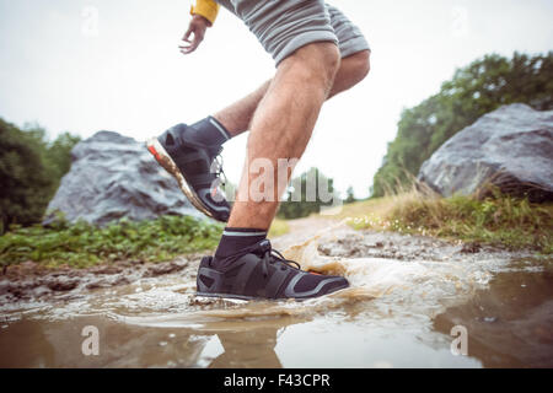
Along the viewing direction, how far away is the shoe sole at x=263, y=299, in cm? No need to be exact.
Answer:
About 67 cm
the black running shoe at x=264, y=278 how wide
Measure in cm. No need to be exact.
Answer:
About 12 cm
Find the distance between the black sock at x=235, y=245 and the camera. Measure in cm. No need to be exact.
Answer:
About 66 cm
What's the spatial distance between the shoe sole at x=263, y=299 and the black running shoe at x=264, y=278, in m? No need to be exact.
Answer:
About 0.04 m
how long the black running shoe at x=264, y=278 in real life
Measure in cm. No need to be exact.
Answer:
About 30 cm
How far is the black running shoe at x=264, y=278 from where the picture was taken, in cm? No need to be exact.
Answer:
About 67 cm
